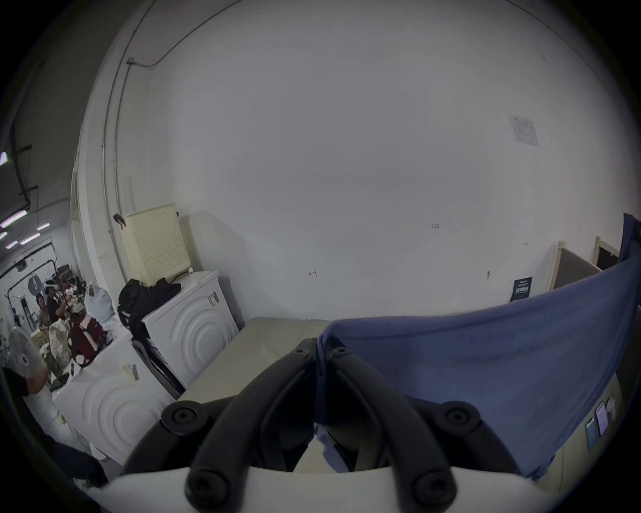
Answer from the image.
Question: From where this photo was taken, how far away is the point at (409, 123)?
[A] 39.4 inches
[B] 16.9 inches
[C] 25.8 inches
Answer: C

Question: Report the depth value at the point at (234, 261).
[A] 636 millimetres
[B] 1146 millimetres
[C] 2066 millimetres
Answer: B

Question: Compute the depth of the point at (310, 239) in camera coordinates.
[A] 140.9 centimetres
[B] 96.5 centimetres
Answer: B

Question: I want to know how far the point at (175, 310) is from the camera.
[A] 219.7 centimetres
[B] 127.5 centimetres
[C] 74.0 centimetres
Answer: C

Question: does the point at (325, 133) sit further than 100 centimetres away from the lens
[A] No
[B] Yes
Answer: A

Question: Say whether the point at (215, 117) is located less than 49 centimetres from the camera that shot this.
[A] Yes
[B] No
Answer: B

